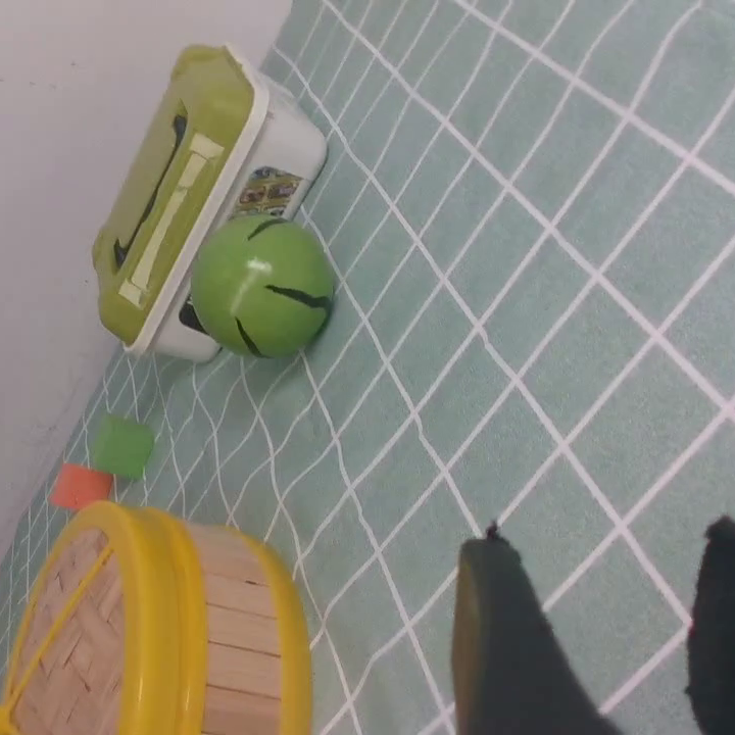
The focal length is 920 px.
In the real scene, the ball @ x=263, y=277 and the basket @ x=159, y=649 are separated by 19 cm, point to point.
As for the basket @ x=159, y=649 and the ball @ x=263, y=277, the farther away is the ball.
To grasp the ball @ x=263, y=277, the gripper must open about 8 cm.
